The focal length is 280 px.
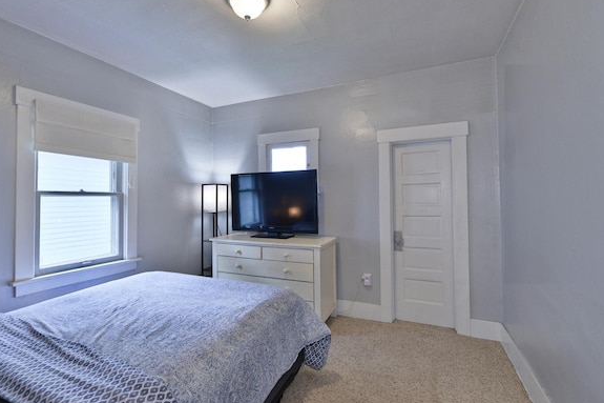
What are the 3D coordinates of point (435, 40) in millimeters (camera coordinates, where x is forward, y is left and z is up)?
(2341, -1127, 1363)

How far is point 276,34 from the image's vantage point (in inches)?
86.7

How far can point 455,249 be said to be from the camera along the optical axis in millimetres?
2760

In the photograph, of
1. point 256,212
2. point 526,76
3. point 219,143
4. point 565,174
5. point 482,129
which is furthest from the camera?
point 219,143

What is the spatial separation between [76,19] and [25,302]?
2.16m

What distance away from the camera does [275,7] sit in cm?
189

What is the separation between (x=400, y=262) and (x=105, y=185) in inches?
124

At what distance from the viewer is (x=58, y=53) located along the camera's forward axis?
88.5 inches

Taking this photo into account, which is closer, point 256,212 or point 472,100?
point 472,100

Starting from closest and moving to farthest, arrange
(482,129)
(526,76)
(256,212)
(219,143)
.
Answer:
(526,76) < (482,129) < (256,212) < (219,143)

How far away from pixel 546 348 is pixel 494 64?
7.72 ft

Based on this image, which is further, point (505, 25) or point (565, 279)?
point (505, 25)

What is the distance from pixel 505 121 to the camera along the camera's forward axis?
7.75 feet

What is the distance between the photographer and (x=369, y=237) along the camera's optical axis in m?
3.10

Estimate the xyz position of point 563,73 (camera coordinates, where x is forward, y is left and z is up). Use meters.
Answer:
(1.36, -1.27, 0.62)

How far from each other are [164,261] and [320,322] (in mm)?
2145

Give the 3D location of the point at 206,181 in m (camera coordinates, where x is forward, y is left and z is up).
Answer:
(3.89, 1.35, 0.28)

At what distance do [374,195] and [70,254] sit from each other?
2.94 meters

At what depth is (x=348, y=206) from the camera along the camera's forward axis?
320cm

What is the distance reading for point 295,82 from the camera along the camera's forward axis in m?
3.13

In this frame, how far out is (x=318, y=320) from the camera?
6.46 feet

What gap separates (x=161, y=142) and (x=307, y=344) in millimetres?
2686

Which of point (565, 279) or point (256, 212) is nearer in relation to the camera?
point (565, 279)
